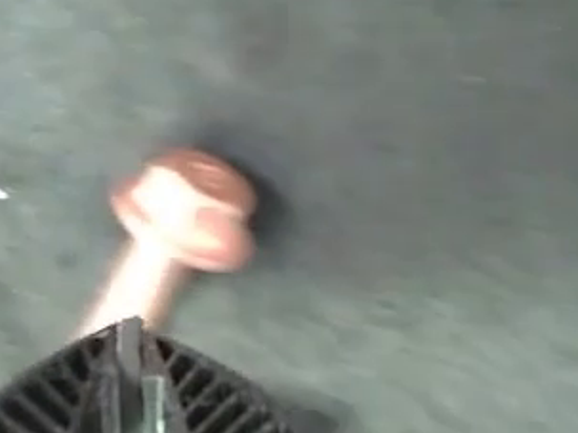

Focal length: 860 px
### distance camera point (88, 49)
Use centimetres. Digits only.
12.8

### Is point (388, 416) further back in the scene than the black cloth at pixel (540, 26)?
yes

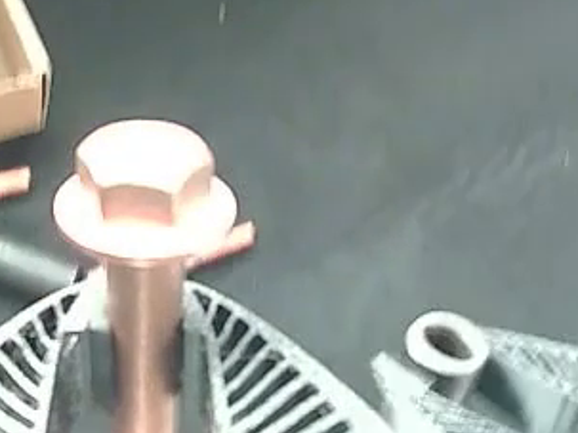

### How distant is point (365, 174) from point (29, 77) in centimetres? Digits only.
16.0

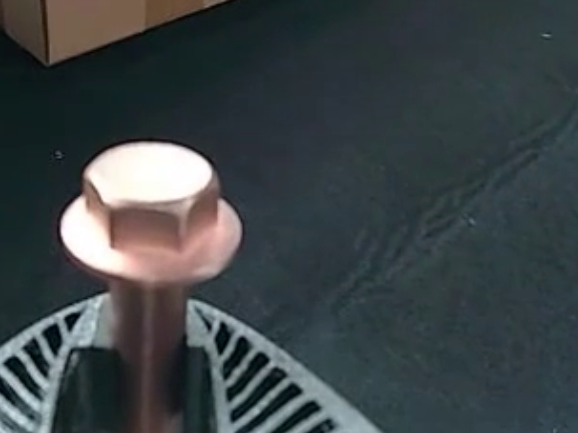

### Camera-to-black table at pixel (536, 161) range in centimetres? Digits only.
46.3

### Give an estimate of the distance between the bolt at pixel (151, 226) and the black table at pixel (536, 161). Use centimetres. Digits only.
38.8

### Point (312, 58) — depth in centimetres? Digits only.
51.1

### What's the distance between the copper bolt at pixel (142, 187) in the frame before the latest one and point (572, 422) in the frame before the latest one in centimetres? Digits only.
13.8

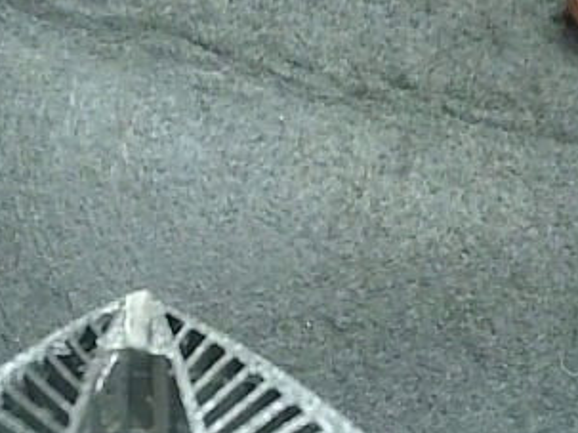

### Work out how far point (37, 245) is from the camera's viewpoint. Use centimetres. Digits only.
16.9

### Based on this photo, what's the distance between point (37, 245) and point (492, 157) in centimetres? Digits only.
10.0

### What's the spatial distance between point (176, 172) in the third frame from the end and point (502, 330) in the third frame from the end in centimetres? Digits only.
30.4

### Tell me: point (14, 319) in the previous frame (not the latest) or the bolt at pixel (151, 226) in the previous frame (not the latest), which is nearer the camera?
bolt at pixel (151, 226) in the previous frame (not the latest)

